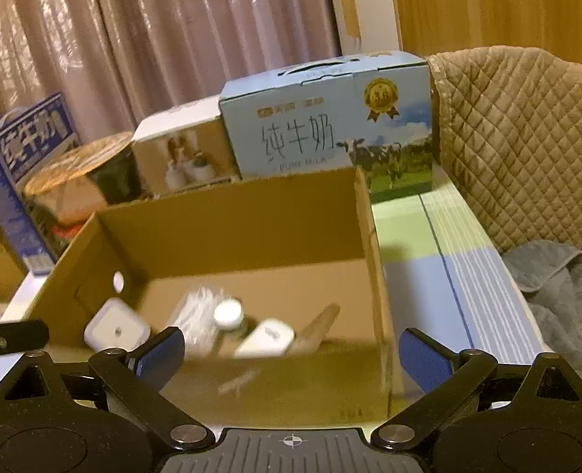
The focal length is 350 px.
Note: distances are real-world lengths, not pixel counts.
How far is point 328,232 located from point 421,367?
0.300 metres

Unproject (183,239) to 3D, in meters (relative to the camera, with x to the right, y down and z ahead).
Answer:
(-0.132, 0.003, 0.421)

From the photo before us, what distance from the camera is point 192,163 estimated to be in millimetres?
456

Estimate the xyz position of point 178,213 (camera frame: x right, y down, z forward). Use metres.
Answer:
(-0.129, -0.027, 0.395)

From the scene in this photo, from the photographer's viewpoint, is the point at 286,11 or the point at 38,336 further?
the point at 286,11

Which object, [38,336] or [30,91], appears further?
[30,91]

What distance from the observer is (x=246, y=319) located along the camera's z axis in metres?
0.390

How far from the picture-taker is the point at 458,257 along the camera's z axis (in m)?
0.396

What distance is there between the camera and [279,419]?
0.855ft

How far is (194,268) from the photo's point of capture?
0.454 meters

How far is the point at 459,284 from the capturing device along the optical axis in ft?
1.198

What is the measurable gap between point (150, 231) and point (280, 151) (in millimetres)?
192

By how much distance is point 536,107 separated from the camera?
1.621 feet

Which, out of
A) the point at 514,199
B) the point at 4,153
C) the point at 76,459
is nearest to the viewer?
the point at 76,459

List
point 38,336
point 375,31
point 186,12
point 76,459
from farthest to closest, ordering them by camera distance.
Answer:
point 186,12 → point 375,31 → point 38,336 → point 76,459

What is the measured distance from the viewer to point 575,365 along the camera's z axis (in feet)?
1.533

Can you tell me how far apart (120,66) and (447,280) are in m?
1.365

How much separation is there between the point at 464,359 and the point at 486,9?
2.057ft

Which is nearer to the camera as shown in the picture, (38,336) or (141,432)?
(141,432)

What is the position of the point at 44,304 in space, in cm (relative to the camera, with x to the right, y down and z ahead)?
(-25.5, 6.8, 29.7)

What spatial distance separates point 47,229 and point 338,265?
0.484m

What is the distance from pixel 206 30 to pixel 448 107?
41.83 inches

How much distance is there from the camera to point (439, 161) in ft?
1.844
